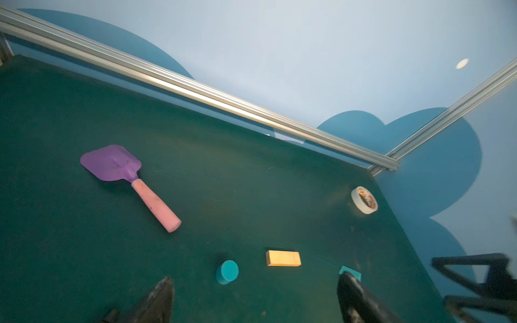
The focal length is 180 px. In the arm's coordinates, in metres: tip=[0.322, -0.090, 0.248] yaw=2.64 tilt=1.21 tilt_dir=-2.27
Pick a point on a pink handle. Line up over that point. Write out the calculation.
Pink handle: at (171, 222)
Going straight down, the gripper lands: below the image
Offset right in the image ≈ -0.044 m
Offset up in the image ≈ 0.121 m
Image right, in the arm's axes = (cos(yaw), sin(yaw)) = (cos(2.64), sin(2.64)) = (-0.877, 0.481)
Image up, in the arm's axes = (-sin(yaw), cos(yaw)) = (-0.481, -0.877)
Move = offset right · image right + offset up · image up = -0.044 · (-0.877, 0.481) + 0.121 · (-0.481, -0.877) = (-0.020, -0.127) m
New position = tip + move = (0.322, -0.090) + (-0.020, -0.127) = (0.302, -0.217) m
Distance to move = √((-0.020)² + (-0.127)²) = 0.129 m
Lined up before the move (within 0.02 m)? 0.129 ≥ 0.02, so no
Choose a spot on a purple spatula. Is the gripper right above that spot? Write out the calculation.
Purple spatula: at (110, 162)
Going straight down, the gripper lands: below the image
Offset right in the image ≈ -0.163 m
Offset up in the image ≈ 0.202 m
Image right, in the arm's axes = (cos(yaw), sin(yaw)) = (cos(2.64), sin(2.64)) = (-0.877, 0.481)
Image up, in the arm's axes = (-sin(yaw), cos(yaw)) = (-0.481, -0.877)
Move = offset right · image right + offset up · image up = -0.163 · (-0.877, 0.481) + 0.202 · (-0.481, -0.877) = (0.046, -0.256) m
New position = tip + move = (0.322, -0.090) + (0.046, -0.256) = (0.368, -0.346) m
Distance to move = √(0.046² + (-0.256)²) = 0.260 m
Lined up (within 0.02 m)? 0.260 ≥ 0.02, so no
